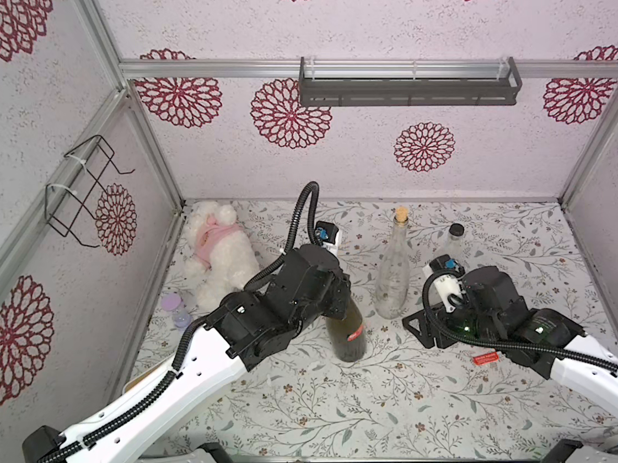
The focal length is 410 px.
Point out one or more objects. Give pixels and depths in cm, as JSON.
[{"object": "dark green wine bottle", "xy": [347, 337], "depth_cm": 80.8}, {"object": "tall clear corked bottle", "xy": [388, 302], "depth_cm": 102.2}]
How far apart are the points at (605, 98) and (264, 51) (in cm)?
84.3
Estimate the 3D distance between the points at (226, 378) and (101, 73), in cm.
81.4
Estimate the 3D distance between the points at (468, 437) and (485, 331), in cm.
32.6
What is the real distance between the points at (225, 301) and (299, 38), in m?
0.666
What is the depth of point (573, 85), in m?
1.007
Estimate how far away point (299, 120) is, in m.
1.072
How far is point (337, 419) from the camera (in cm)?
84.5
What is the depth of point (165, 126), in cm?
107.7
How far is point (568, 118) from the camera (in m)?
1.077
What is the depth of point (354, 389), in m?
0.881
